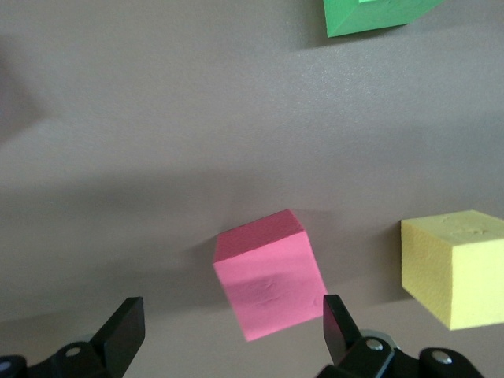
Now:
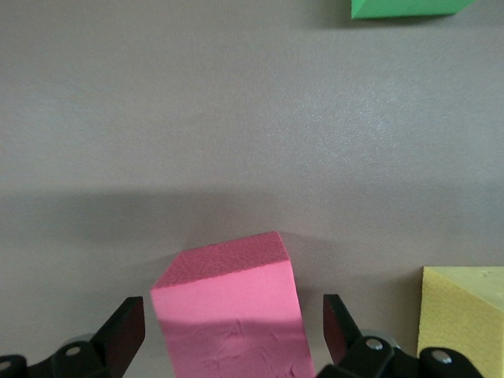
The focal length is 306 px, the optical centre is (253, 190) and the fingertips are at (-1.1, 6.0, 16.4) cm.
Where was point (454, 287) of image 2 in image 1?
[421, 233]
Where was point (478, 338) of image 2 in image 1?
[437, 264]
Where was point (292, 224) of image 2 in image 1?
[299, 202]
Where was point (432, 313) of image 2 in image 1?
[409, 252]
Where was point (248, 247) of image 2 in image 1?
[271, 224]
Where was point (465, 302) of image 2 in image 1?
[428, 241]
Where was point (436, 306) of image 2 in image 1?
[411, 247]
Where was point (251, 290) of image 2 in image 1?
[281, 254]
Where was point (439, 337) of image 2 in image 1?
[415, 269]
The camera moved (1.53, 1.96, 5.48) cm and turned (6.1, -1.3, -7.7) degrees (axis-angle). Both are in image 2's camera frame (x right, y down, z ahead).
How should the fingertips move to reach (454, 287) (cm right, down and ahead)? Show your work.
Match in image 1: (421, 233)
Lens distortion: small
Corrected for the turn = (421, 233) rotated by (-6.1, 1.3, 7.7) degrees = (425, 291)
Parallax in x = 425 - 454 = -29 px
Pixels from centre = 425 - 253 = 172 px
Depth = (focal length * move right - pixels from centre * move ahead) / parallax = (306 * 1.53 - 172 * 5.48) / (-29) = (468.18 - 942.56) / (-29) = -474.38 / (-29) = 16.4 cm
Right of the camera: about 10.9 cm
Down from the camera: about 5.3 cm
Offset = (right, down, depth) - fingertips = (10.9, 5.3, 16.4) - (-1.1, 6.0, 16.4) = (12.0, -0.7, 0.0) cm
Would closing now pinch that exact spot? no
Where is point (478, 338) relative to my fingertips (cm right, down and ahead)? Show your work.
Match in image 1: (437, 264)
Lens distortion: small
Corrected for the turn = (437, 264) rotated by (-6.1, 1.3, 7.7) degrees = (439, 327)
Parallax in x = 439 - 478 = -39 px
Pixels from centre = 439 - 253 = 186 px
Depth = (focal length * move right - pixels from centre * move ahead) / parallax = (306 * 1.53 - 186 * 5.48) / (-39) = (468.18 - 1019.28) / (-39) = -551.1 / (-39) = 14.1 cm
Right of the camera = (x - centre x) * depth / focal length = (478 - 253) * 14.1 / 306 = 10.4 cm
Down from the camera = (y - centre y) * depth / focal length = (338 - 190) * 14.1 / 306 = 6.8 cm
Offset = (right, down, depth) - fingertips = (10.4, 6.8, 14.1) - (-1.1, 6.0, 16.4) = (11.5, 0.8, -2.3) cm
Would closing now pinch that exact spot? no
